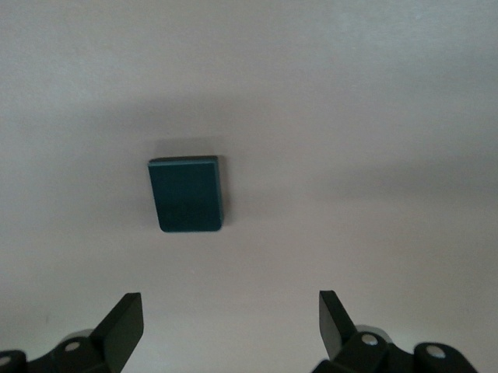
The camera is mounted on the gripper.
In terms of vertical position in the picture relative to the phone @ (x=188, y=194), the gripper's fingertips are further down.
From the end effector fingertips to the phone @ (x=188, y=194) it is 6.6 in.
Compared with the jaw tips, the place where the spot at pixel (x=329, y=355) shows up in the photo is lower.
